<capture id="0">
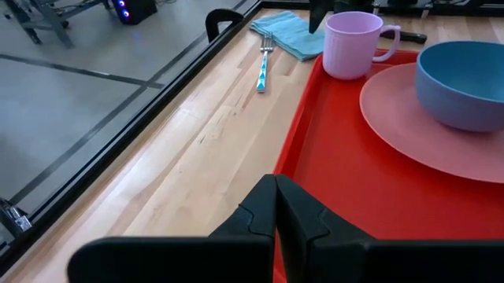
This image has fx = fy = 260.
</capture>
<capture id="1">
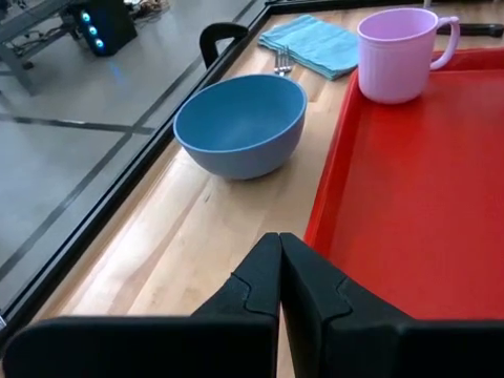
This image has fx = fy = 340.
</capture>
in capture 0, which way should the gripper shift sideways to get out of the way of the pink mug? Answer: left
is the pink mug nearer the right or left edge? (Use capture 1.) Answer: right
